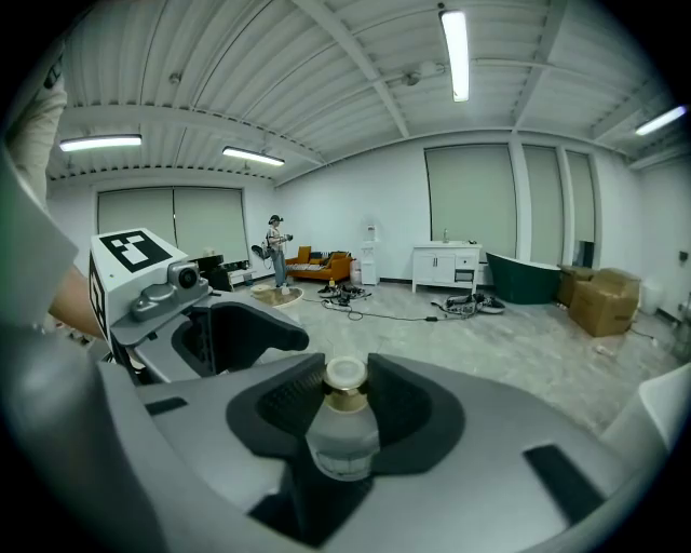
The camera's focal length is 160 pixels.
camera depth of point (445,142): 1.95 m
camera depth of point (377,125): 1.99 m
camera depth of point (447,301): 1.76 m
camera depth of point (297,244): 4.00 m
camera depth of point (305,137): 2.20 m
